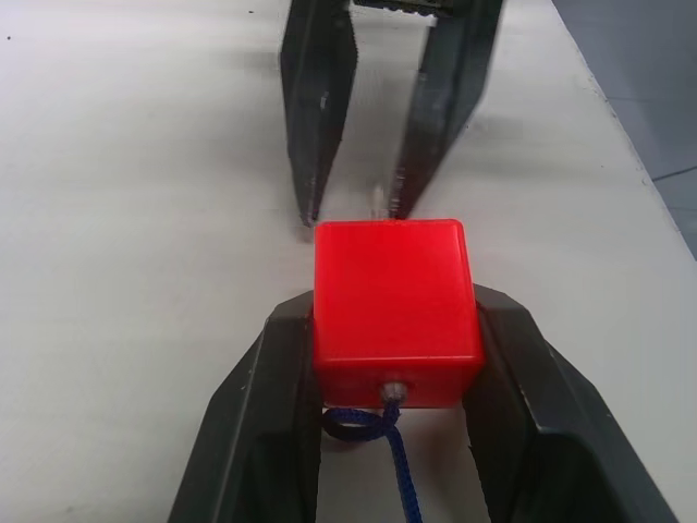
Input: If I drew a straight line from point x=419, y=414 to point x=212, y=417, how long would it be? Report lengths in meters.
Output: 0.047 m
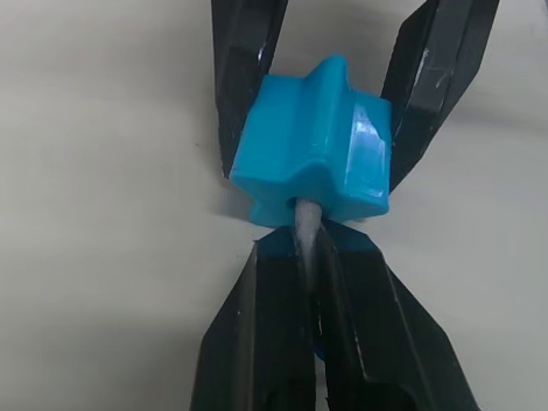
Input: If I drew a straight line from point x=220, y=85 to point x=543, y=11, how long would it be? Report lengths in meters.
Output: 0.153 m
